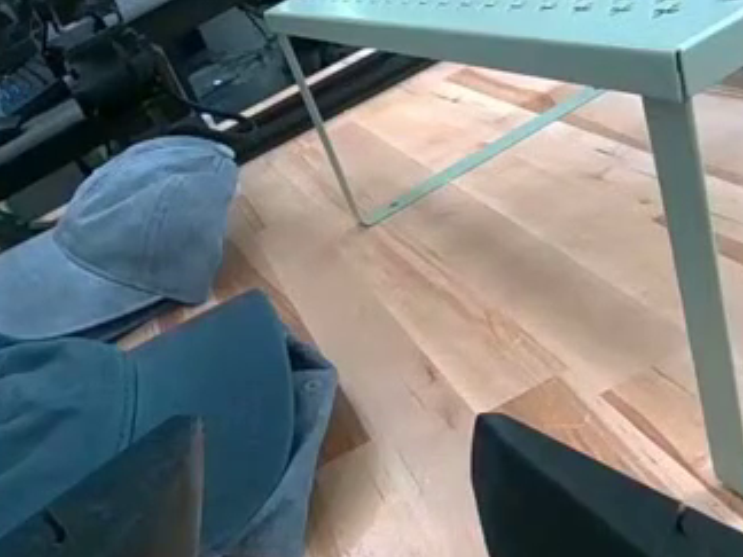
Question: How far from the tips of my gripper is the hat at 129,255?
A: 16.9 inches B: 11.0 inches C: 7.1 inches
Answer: A: 16.9 inches

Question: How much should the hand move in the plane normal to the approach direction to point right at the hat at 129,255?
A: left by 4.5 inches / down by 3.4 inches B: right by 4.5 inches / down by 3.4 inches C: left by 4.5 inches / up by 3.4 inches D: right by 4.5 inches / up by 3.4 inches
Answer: A: left by 4.5 inches / down by 3.4 inches

